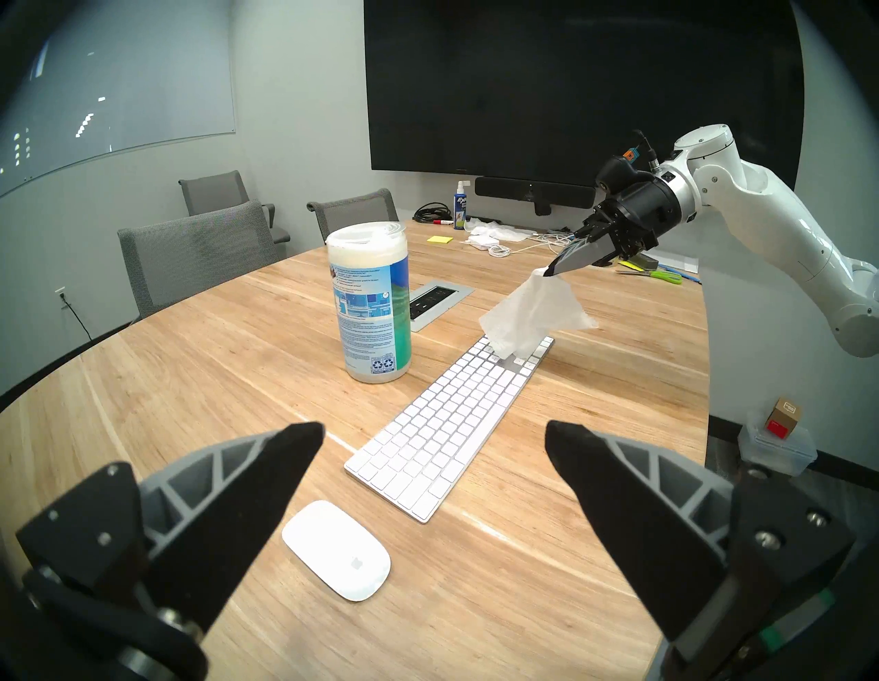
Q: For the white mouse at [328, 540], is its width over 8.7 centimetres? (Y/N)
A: N
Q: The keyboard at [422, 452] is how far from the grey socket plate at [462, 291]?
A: 49.4 centimetres
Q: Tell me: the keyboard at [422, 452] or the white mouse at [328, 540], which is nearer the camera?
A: the white mouse
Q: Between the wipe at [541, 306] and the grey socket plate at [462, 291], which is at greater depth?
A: the grey socket plate
